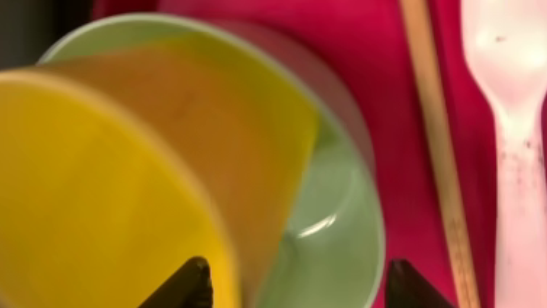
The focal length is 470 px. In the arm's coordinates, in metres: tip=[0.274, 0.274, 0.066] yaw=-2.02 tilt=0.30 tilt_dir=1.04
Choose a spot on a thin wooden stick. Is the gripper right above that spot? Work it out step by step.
Thin wooden stick: at (428, 84)
Going straight down, the gripper lands at: (353, 148)
Offset right in the image ≈ 0.020 m
Offset up in the image ≈ 0.019 m
Image right, in the arm's axes = (cos(yaw), sin(yaw)) = (cos(-2.02), sin(-2.02)) = (-0.434, -0.901)
Image up, in the arm's axes = (-sin(yaw), cos(yaw)) = (0.901, -0.434)
Move = offset right · image right + offset up · image up = 0.020 · (-0.434, -0.901) + 0.019 · (0.901, -0.434) = (0.008, -0.026) m
Goal = tip + move = (0.274, 0.274) + (0.008, -0.026) = (0.282, 0.248) m
Distance to move = √(0.008² + (-0.026)²) = 0.027 m
Lined up (within 0.02 m)? 0.027 ≥ 0.02, so no
